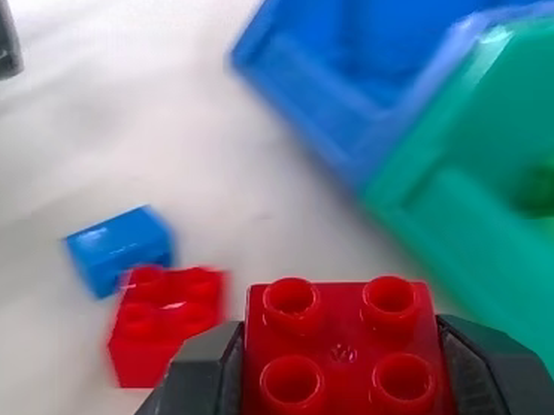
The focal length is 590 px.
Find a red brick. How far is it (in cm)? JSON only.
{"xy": [347, 387], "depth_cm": 8.7}
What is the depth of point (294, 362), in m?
0.087
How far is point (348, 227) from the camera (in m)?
0.232
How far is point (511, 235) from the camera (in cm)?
17.2
